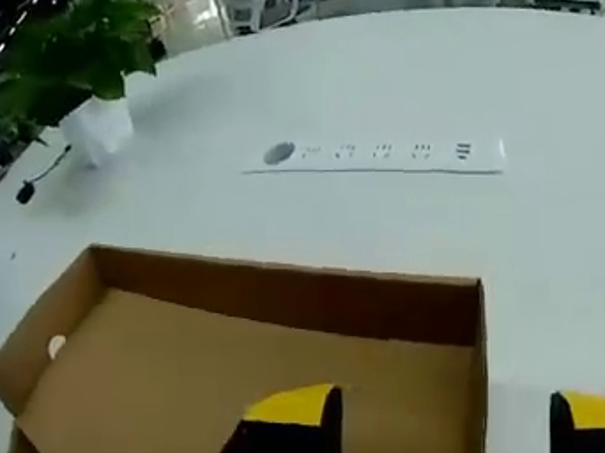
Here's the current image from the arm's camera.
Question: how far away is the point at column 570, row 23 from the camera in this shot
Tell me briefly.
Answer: The distance from the camera to the point at column 570, row 23 is 53.7 cm.

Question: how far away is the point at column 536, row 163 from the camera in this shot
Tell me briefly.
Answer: The distance from the camera to the point at column 536, row 163 is 30.0 cm.

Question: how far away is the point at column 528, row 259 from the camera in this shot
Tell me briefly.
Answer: The distance from the camera to the point at column 528, row 259 is 23.7 cm.

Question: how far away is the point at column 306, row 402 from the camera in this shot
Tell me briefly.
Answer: The distance from the camera to the point at column 306, row 402 is 9.5 cm.

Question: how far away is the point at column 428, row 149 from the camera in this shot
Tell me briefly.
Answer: The distance from the camera to the point at column 428, row 149 is 36.2 cm.

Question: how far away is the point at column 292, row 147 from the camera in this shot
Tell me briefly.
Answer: The distance from the camera to the point at column 292, row 147 is 44.8 cm.

